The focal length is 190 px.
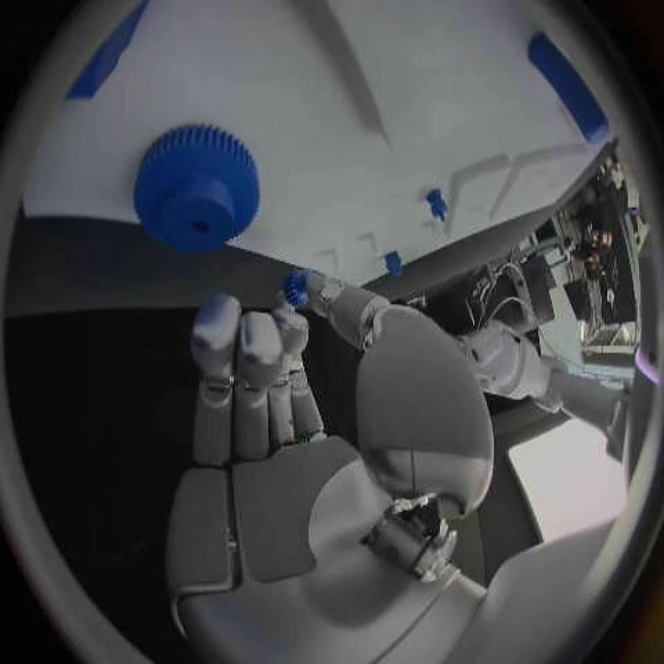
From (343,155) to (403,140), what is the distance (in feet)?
0.104

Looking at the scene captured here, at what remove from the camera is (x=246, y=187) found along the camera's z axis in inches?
2.79

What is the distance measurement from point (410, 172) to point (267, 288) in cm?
18.6

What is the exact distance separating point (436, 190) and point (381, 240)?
2.89 inches

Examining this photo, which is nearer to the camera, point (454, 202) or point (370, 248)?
point (454, 202)

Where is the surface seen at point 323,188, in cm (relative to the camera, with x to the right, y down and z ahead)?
(-0.2, -6.9, 10.2)

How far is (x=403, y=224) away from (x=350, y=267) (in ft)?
0.282

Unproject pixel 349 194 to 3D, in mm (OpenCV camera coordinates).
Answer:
(15, -73, 112)

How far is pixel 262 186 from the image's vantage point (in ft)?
0.282

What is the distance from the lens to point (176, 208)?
53 millimetres

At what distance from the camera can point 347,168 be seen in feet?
0.297

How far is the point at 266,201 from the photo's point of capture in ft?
0.319

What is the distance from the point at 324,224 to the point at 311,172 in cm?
5.0

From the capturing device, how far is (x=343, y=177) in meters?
0.097

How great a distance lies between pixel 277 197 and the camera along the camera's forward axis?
0.097 m

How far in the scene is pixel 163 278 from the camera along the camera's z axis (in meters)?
0.125

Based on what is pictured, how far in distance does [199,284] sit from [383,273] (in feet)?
0.861

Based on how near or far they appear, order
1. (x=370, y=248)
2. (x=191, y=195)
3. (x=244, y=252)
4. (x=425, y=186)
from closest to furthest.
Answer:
(x=191, y=195), (x=425, y=186), (x=244, y=252), (x=370, y=248)

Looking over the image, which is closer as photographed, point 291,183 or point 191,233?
point 191,233

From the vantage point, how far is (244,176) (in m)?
0.065

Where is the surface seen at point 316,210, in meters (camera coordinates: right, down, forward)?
(-0.007, -0.066, 0.119)

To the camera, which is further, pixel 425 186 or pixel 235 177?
pixel 425 186

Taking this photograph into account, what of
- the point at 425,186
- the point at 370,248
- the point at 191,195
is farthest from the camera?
the point at 370,248
